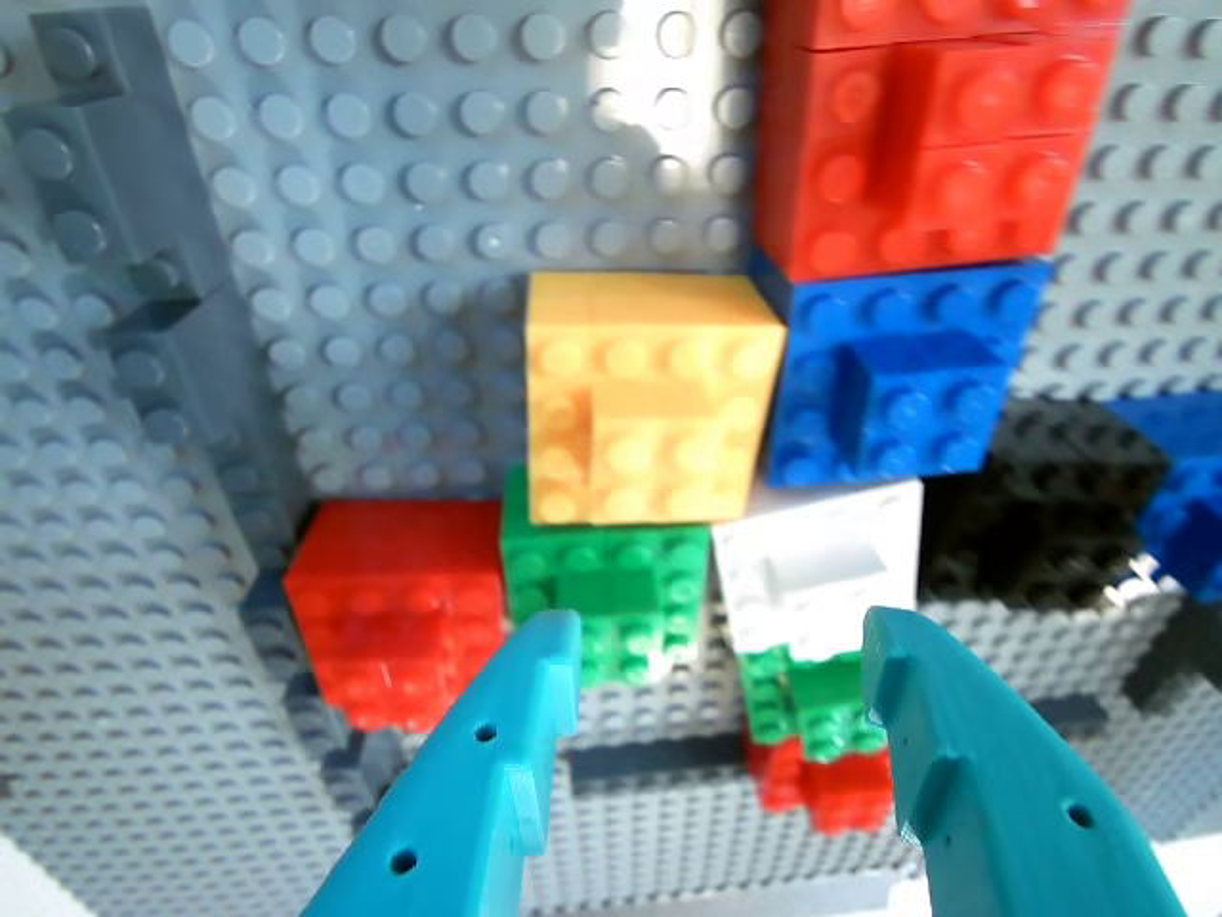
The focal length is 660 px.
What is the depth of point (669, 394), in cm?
7.8
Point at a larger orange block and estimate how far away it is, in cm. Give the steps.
Location: (652, 367)
Edges: (655, 276), (655, 522)
Size in pixels = 522 - 276 = 246 px
True size ≈ 3.2 cm
Depth = focal length * true size / size in pixels = 660 * 3.2 / 246 = 8.6 cm
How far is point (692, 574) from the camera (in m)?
0.098
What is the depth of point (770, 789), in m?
0.145
